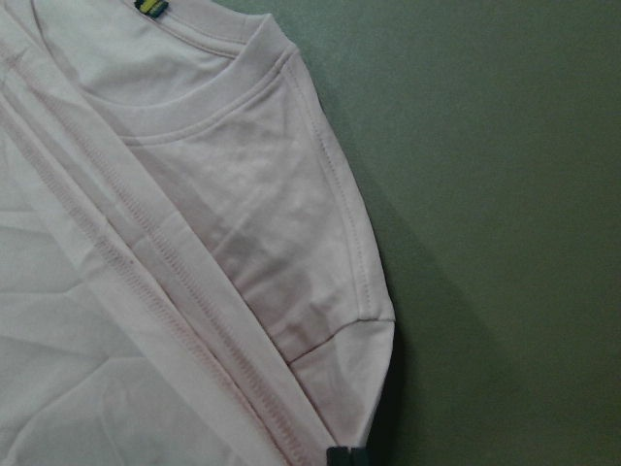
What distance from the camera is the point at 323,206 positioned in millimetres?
206

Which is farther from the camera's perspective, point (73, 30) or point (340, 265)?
point (73, 30)

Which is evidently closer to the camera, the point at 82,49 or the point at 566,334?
the point at 566,334

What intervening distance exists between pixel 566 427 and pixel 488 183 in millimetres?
105

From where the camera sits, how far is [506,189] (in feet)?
0.64

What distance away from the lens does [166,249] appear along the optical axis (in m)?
0.21

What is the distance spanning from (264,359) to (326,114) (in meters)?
0.12

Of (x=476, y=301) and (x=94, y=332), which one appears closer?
(x=476, y=301)

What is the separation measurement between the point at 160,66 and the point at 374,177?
12.3 centimetres

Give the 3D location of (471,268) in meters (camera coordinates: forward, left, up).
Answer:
(0.194, -0.069, -0.016)

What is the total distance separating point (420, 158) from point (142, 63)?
0.15 meters

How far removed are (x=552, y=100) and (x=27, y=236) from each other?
0.26m

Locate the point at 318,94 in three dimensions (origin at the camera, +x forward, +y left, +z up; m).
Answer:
(0.213, -0.003, 0.065)

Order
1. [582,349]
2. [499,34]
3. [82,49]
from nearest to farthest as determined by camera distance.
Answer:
[582,349] → [499,34] → [82,49]

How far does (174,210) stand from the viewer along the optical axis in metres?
0.22

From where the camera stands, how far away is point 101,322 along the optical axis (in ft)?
0.71

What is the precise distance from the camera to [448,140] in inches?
7.94

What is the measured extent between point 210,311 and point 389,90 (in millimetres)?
131

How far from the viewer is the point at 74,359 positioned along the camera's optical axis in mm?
217

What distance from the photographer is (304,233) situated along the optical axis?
0.21 meters

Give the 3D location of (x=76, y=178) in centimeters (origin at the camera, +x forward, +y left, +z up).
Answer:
(22.6, 11.9, 2.7)

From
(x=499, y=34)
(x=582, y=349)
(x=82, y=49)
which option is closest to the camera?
(x=582, y=349)

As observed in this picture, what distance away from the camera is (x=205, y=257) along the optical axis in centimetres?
20.9
